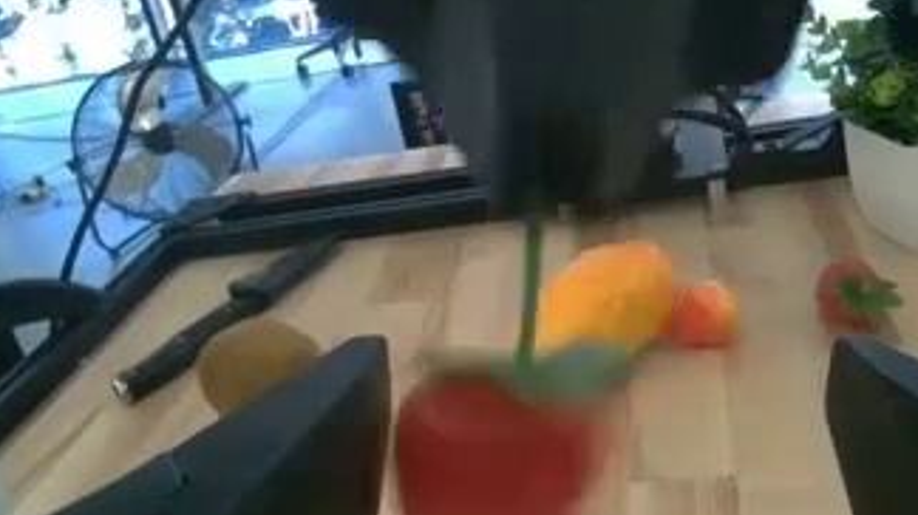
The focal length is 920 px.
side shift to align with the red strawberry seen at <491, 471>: Left by 0.6 in.
